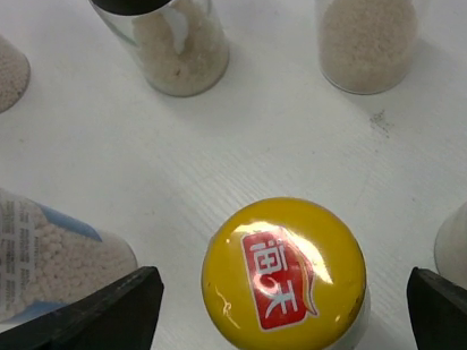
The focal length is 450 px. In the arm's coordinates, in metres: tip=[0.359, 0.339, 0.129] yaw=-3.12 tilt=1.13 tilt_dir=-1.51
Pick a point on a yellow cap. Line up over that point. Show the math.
Yellow cap: at (283, 267)
Spot straight below the gripper: (281, 276)
Gap right in the picture ~ 0.007 m
Gap up in the picture ~ -0.007 m (measured parallel to the ground, though from here the point appears above the landing spot)
Picture right, in the arm's axes = (cos(yaw), sin(yaw)) = (cos(-3.12), sin(-3.12)) = (-1.000, -0.022)
Picture up, in the arm's axes = (-sin(yaw), cos(yaw)) = (0.022, -1.000)
Move = gap right * picture right + gap up * picture up = 0.007 * (-1.000, -0.022) + (-0.007) * (0.022, -1.000) = (-0.007, 0.007) m
Target = tip + move = (0.359, 0.339) + (-0.007, 0.007) = (0.352, 0.346) m
Distance to move = sqrt((-0.007)**2 + 0.007**2) = 0.010 m
Lined up already (within 0.02 m)? 0.010 < 0.02, so yes
